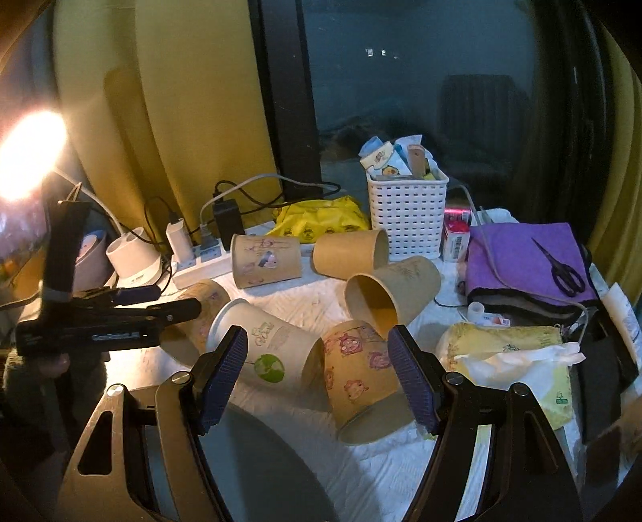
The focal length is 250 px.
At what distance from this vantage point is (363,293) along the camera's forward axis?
0.818 ft

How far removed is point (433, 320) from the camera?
23.7cm

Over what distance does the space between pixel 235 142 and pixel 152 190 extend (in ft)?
0.54

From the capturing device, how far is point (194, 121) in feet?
0.88

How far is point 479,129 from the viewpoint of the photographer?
1.492 feet

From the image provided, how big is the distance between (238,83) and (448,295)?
1.218ft

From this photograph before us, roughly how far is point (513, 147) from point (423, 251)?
59.1cm

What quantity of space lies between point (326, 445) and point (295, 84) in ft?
1.44

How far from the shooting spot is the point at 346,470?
0.13 m

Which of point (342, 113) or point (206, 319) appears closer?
point (206, 319)

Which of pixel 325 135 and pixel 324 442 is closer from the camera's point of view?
pixel 324 442

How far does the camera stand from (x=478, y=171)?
1.741ft

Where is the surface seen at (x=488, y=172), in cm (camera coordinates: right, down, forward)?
(48.4, -25.6, 54.2)

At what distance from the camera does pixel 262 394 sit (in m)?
0.20

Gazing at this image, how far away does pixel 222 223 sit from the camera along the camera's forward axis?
327mm

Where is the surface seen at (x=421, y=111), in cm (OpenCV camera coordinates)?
(21.2, -31.1, 40.5)
